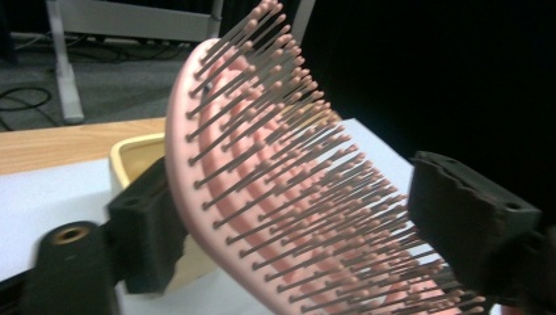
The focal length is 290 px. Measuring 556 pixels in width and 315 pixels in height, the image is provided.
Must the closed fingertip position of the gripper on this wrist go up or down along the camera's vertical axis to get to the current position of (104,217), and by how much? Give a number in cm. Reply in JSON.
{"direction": "down", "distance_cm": 5.1}

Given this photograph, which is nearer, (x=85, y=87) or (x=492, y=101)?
(x=492, y=101)

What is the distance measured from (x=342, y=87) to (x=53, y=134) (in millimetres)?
1215

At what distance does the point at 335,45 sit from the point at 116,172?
1.347 metres

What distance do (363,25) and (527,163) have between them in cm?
80.3

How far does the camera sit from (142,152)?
0.224 m

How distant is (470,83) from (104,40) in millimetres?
2031

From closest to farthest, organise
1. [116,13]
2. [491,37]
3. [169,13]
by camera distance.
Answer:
[491,37] < [116,13] < [169,13]

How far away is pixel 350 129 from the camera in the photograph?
57.2cm

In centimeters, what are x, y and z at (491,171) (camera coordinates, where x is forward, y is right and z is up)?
(87.4, 65.9, -4.1)

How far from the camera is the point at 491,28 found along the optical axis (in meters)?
0.843

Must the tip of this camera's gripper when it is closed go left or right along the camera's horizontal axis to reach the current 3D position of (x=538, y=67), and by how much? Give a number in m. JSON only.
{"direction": "right", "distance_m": 0.689}

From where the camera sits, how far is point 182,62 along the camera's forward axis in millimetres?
1941

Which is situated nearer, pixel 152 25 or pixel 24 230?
pixel 24 230

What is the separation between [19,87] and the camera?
50.69 inches

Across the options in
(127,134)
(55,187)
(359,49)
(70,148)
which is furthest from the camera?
(359,49)

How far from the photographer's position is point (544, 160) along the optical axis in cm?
76.5

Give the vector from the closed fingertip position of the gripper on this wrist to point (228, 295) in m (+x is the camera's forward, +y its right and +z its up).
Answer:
(0.143, -0.054, -0.117)

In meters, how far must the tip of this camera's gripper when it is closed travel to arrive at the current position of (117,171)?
0.137

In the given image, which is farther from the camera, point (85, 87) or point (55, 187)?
point (85, 87)

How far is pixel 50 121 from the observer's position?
1.192m

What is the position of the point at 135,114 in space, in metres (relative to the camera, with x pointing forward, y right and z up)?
(1.390, -0.697, 0.211)

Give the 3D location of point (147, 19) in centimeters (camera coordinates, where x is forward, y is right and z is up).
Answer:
(145.3, -67.1, 71.4)

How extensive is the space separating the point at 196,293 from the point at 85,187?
6.46 inches

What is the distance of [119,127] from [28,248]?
0.212m

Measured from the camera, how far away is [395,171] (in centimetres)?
50.2

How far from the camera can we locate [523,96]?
31.12 inches
